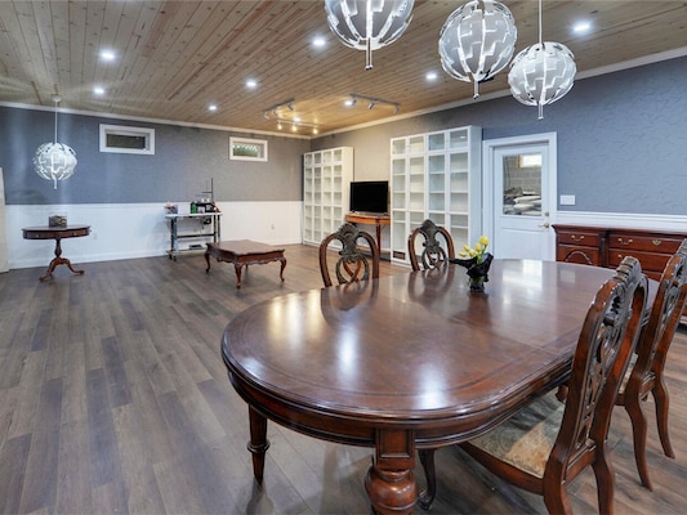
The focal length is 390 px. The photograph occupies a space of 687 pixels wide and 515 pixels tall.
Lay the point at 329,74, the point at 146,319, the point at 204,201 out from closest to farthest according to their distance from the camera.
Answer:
the point at 146,319
the point at 329,74
the point at 204,201

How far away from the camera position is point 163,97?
581 cm

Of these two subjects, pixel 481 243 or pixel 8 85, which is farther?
pixel 8 85

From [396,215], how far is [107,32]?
509 centimetres

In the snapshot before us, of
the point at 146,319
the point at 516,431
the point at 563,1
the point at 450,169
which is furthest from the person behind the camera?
the point at 450,169

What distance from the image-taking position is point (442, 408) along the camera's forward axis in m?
0.96

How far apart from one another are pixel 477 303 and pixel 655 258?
3054 mm

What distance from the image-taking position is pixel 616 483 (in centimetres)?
177

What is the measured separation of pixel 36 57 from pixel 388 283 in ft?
15.1

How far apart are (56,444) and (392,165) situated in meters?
6.37

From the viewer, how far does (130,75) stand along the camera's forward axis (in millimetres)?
4716

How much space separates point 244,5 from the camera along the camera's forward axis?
10.0 feet

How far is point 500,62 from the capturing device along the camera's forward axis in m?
2.07

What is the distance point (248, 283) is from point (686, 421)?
4.51 metres

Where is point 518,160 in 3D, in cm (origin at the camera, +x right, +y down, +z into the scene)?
(242, -136, 565)

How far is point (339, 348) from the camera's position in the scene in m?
1.29

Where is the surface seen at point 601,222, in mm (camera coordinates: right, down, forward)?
(3010, -416, 4832)

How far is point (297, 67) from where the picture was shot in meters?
4.51

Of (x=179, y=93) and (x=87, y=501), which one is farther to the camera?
(x=179, y=93)

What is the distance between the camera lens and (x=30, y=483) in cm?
160

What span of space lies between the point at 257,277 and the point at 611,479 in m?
5.03

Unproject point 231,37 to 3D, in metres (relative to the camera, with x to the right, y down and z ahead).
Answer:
(-1.07, -2.09, 3.66)

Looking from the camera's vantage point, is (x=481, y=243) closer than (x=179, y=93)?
Yes
